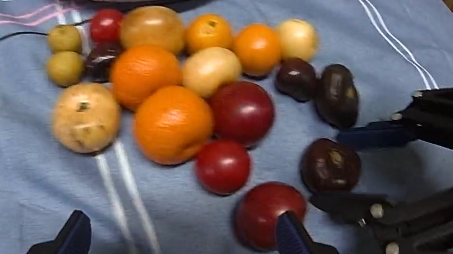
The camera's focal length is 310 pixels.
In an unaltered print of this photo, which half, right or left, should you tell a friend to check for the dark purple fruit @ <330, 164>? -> right
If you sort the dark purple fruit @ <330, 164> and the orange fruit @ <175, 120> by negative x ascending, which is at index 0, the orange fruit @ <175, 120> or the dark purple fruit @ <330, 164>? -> the dark purple fruit
